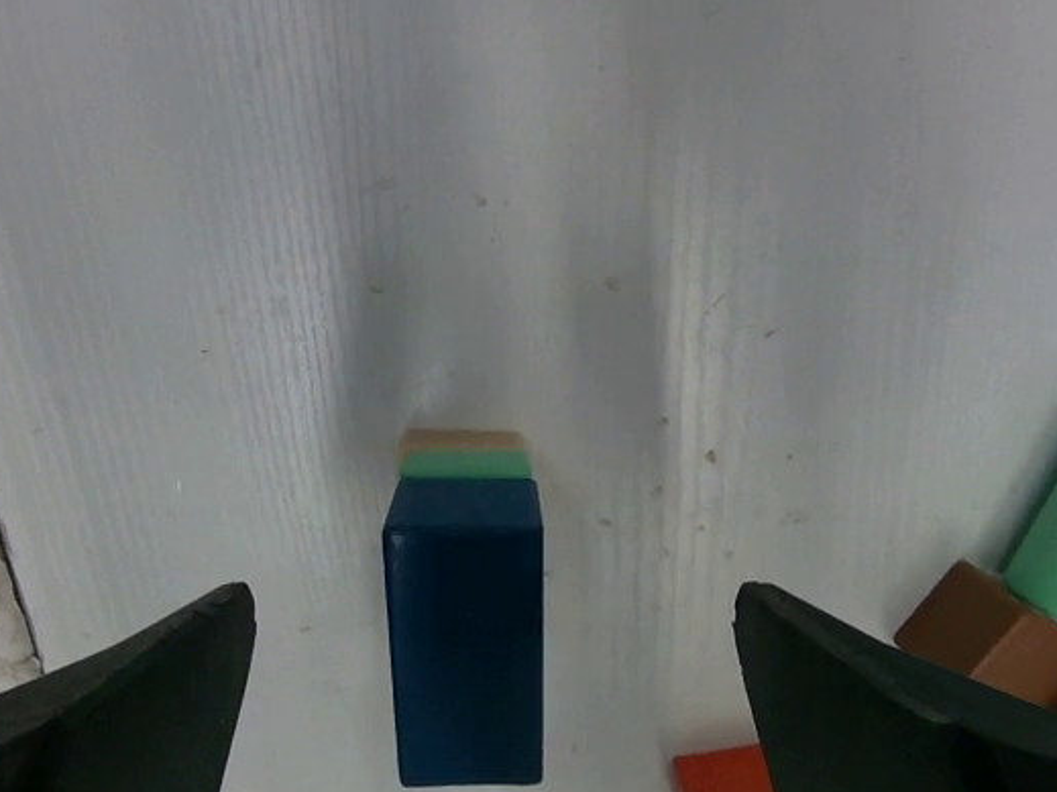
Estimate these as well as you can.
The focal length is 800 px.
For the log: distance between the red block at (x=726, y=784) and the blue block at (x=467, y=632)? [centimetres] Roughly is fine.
12 cm

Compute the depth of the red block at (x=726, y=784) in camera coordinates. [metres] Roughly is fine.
0.22 m

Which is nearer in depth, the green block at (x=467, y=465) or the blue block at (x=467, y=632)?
The blue block

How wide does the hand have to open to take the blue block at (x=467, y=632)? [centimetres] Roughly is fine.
3 cm

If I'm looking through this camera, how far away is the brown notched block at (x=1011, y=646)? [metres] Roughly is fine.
0.19 m

